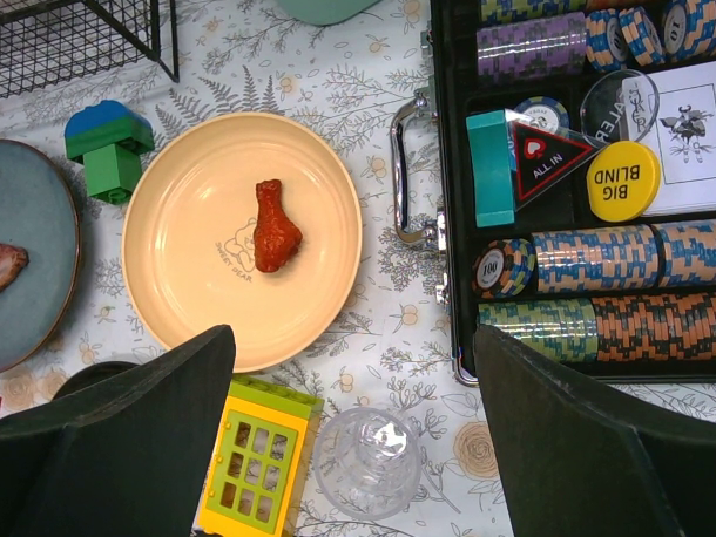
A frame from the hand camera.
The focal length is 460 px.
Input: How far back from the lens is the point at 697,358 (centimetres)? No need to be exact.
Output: 26
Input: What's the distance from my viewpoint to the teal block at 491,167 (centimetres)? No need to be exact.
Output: 31
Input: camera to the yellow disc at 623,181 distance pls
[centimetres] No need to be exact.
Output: 28
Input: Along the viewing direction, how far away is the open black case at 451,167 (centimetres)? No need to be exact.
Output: 31
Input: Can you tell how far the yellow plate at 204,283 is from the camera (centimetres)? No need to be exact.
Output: 37
